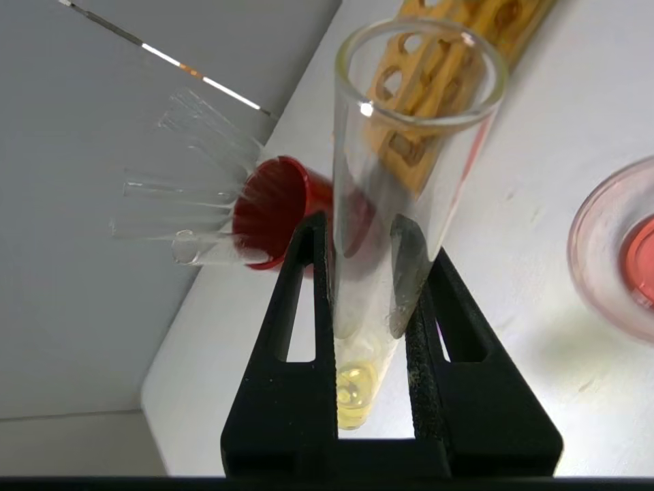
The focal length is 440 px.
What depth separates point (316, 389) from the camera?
77mm

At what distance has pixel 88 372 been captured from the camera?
50.2 centimetres

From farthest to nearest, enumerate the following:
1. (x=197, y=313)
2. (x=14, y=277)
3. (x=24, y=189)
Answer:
1. (x=197, y=313)
2. (x=14, y=277)
3. (x=24, y=189)

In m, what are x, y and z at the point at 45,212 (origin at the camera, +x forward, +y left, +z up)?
(0.392, 0.254, 0.030)

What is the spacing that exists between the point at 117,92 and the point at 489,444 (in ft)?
1.332

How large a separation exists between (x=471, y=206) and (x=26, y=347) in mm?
451

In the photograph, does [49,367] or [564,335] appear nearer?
[564,335]

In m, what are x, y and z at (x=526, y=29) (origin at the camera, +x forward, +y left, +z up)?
(0.291, -0.133, 0.144)

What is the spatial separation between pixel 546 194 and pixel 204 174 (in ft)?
1.079

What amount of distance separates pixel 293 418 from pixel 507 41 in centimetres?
30.7

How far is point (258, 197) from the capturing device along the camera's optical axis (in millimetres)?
334

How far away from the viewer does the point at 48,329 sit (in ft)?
1.471

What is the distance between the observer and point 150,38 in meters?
0.369

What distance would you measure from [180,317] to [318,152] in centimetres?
26.2

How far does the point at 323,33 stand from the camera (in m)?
0.456

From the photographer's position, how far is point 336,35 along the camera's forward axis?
43.7 centimetres

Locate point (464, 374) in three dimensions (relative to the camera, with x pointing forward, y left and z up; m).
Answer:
(0.078, -0.024, -0.023)

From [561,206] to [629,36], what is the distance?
0.108 meters

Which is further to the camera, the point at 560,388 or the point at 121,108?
the point at 121,108

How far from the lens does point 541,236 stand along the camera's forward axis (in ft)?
0.882

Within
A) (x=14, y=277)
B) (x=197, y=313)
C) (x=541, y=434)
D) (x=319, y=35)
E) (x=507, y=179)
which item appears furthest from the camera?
(x=197, y=313)

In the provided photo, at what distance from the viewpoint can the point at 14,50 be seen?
323 millimetres

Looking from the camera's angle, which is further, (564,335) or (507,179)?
(507,179)
